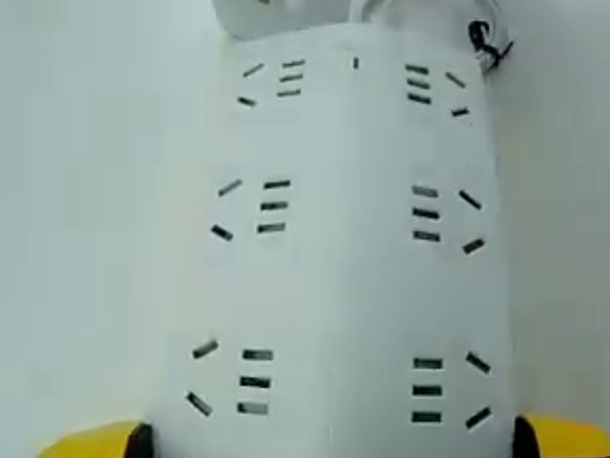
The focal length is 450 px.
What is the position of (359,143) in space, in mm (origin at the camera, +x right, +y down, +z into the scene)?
(15, -24, 123)

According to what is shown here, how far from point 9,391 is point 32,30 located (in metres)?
0.196

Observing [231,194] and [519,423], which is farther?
[231,194]

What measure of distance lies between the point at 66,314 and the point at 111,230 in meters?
0.034

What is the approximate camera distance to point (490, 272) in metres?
0.112

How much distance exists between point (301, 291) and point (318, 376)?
0.021 meters

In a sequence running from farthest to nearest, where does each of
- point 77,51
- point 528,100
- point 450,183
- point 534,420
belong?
point 77,51
point 528,100
point 450,183
point 534,420

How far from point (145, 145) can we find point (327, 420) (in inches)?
4.87

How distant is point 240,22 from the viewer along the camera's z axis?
0.162m

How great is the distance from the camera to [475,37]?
6.61 inches

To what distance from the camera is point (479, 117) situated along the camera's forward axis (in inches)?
5.23

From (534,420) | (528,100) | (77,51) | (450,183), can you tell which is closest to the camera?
(534,420)

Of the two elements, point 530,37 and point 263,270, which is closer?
point 263,270

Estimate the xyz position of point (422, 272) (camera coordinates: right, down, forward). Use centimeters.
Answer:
(2.9, 1.1, 10.9)

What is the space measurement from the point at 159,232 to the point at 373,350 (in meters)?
0.086

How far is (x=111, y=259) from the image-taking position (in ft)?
0.476

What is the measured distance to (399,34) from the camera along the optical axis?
14.3cm

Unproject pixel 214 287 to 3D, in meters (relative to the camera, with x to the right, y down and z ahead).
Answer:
(-0.023, 0.015, 0.114)

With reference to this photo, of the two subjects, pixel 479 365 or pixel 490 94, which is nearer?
pixel 479 365

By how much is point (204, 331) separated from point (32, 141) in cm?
13.0

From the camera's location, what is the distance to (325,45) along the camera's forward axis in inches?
5.53

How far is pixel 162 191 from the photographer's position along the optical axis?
6.11 inches

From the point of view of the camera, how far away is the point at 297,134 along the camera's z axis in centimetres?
12.7
